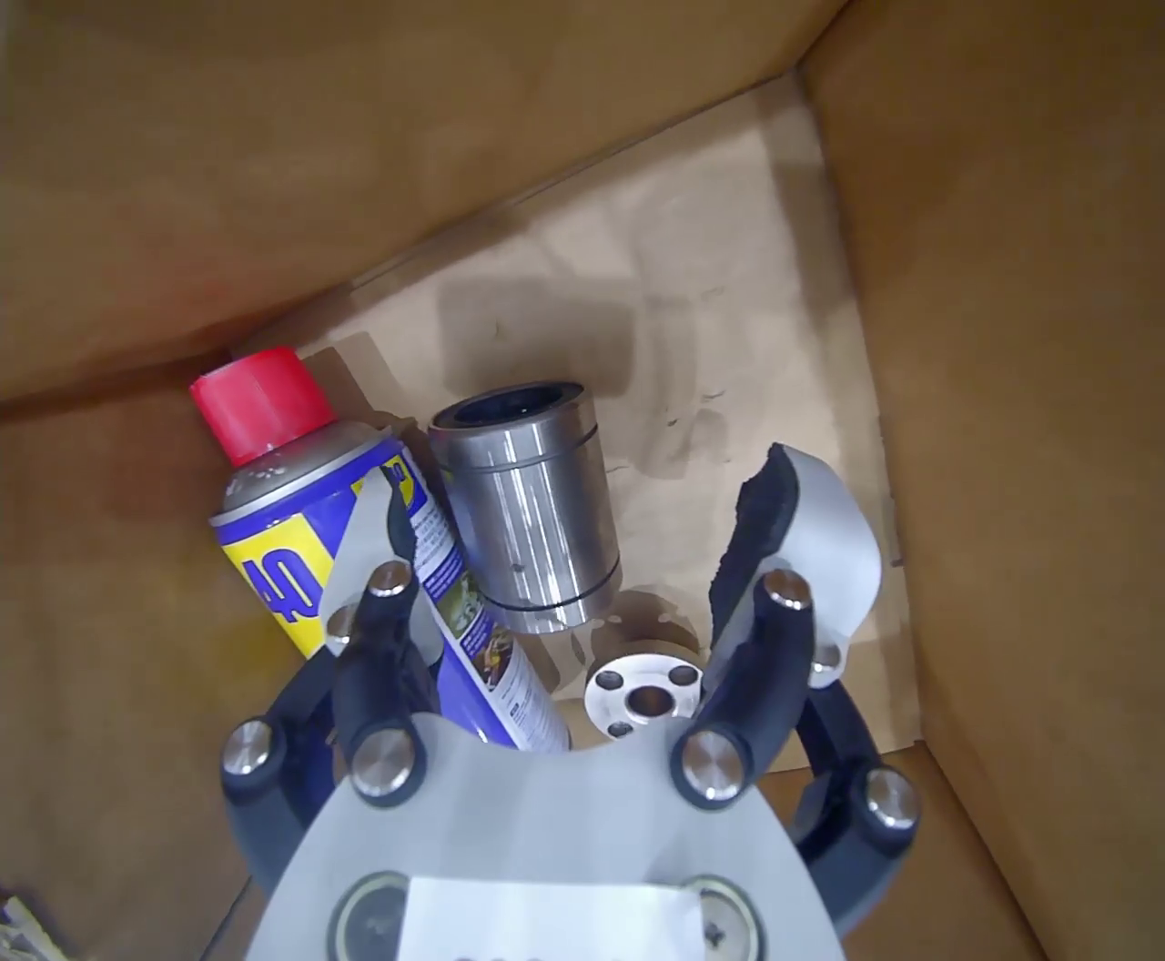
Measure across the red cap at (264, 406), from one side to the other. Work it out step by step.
True size ≈ 2.7 cm
Edges: (241, 358), (282, 444)
Size in the image = √((282 - 241)² + (444 - 358)²) = 95 px
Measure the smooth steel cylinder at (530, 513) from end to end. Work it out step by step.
True size ≈ 7.7 cm
Edges: (504, 388), (556, 630)
Size in the image = √((556 - 504)² + (630 - 388)²) = 248 px
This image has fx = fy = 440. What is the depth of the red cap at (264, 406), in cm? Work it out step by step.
Distance from the camera = focal length · true size / size in the image = 440 · 2.7 / 95 = 12.5 cm
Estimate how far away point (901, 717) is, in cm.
19.4
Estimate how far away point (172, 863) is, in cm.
10.0
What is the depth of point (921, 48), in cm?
7.6
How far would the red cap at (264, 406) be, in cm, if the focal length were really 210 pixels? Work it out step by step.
Distance from the camera = focal length · true size / size in the image = 210 · 2.7 / 95 = 6.0 cm
